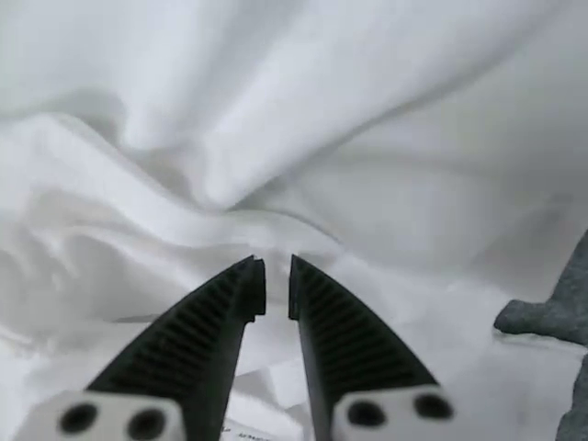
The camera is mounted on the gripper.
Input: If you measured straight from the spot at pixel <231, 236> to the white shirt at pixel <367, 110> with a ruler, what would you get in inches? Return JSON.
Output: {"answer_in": 2.1}
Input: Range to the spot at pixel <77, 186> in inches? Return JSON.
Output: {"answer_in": 4.6}
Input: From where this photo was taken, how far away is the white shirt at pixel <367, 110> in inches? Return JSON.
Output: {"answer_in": 4.0}
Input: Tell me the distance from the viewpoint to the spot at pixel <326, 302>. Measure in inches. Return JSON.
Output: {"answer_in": 4.3}
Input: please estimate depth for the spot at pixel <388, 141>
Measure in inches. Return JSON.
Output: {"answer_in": 4.3}
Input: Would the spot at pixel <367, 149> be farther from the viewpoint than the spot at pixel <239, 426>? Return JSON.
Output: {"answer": false}
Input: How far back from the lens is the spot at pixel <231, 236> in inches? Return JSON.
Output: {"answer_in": 4.8}
